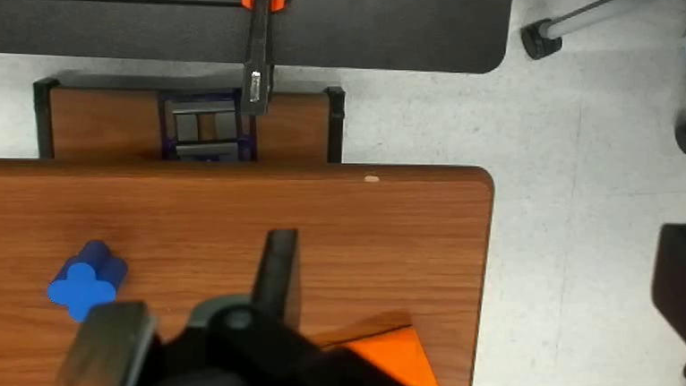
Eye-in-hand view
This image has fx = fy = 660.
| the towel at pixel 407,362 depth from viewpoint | 20in |
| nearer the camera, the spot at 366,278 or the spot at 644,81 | the spot at 366,278 |
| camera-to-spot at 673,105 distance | 51in |
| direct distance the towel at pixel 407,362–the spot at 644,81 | 39in |
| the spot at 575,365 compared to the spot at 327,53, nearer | the spot at 327,53 |
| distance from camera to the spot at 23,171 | 18in |
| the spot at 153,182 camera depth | 19in |
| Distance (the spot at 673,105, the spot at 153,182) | 45in |
